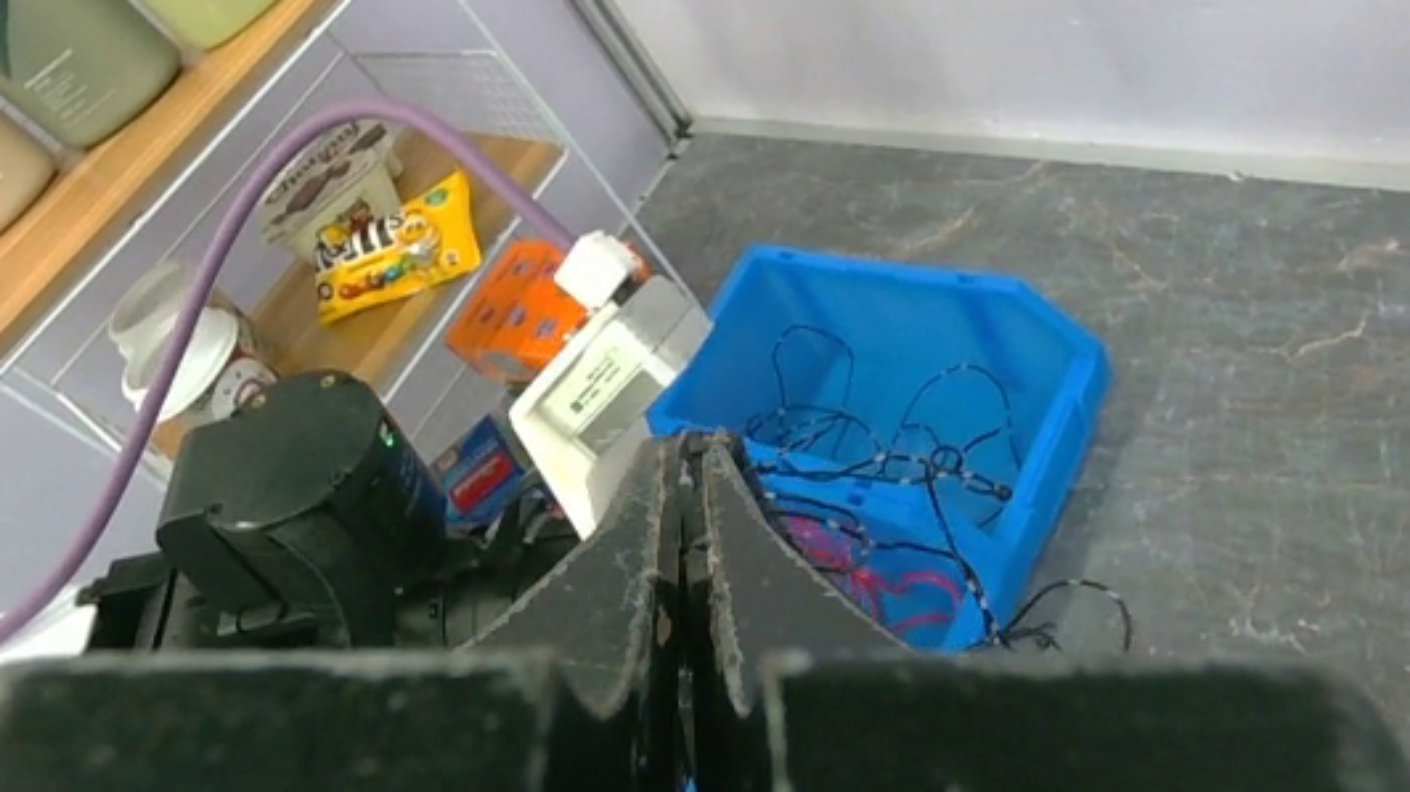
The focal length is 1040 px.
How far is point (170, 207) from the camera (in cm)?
72.0
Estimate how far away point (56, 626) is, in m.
0.351
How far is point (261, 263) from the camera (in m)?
0.740
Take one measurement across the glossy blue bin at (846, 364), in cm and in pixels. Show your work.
Physical span: about 25.2 cm
Edge pixels: (722, 292), (1071, 487)
Span in the image = sqrt((1071 - 722)^2 + (487 - 292)^2) = 400 px
